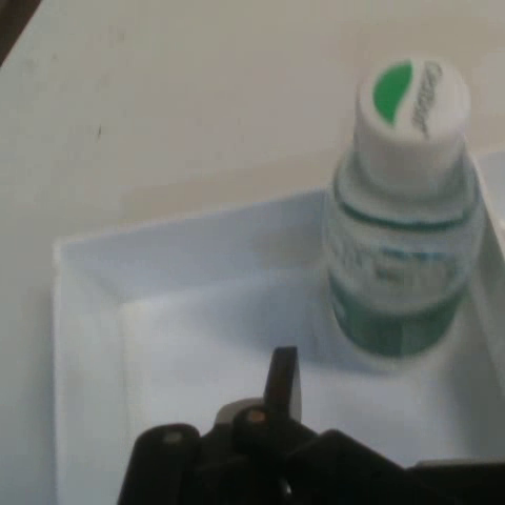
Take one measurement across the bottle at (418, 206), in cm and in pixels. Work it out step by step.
True size ≈ 6.2 cm
Edge pixels: (325, 206), (483, 206)
Size in pixels = 483 - 325 = 158 px
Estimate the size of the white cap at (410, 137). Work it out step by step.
True size ≈ 4.5 cm
Edge pixels: (405, 192), (418, 57)
Size in pixels = sqrt((418 - 405)^2 + (192 - 57)^2) = 136 px
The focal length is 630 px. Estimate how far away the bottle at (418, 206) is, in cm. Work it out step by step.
Distance from the camera = focal length * true size / size in pixels = 630 * 6.2 / 158 = 24.7 cm
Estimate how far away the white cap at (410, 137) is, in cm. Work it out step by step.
Distance from the camera = focal length * true size / size in pixels = 630 * 4.5 / 136 = 20.8 cm
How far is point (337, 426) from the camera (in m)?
0.328
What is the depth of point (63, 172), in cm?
40.2
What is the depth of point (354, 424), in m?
0.328
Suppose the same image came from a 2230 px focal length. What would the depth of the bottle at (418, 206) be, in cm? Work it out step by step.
Distance from the camera = focal length * true size / size in pixels = 2230 * 6.2 / 158 = 87.5 cm
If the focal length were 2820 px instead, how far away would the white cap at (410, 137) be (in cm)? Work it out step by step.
Distance from the camera = focal length * true size / size in pixels = 2820 * 4.5 / 136 = 93.3 cm
